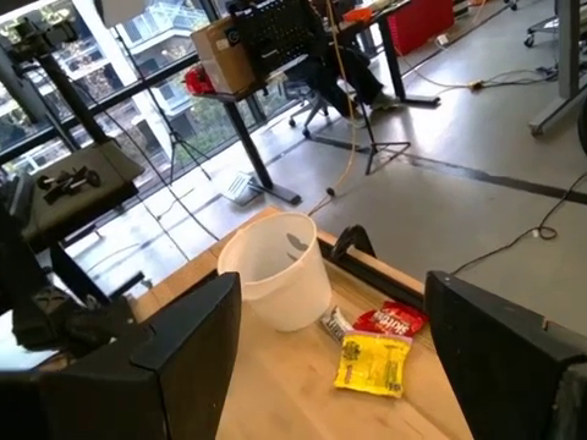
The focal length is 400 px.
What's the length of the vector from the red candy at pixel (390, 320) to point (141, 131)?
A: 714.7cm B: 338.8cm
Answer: B
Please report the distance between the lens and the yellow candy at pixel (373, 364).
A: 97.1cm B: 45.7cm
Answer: B
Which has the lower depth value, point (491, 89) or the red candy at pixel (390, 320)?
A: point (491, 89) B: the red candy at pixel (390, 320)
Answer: B
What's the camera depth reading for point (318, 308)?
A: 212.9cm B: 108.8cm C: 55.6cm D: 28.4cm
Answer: C
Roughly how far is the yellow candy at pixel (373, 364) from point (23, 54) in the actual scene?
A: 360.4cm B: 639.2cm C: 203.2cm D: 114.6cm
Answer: D
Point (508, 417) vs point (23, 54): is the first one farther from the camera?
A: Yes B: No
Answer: B
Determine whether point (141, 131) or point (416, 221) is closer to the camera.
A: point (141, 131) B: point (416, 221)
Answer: B
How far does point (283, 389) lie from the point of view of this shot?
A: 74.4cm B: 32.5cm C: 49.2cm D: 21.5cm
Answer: C
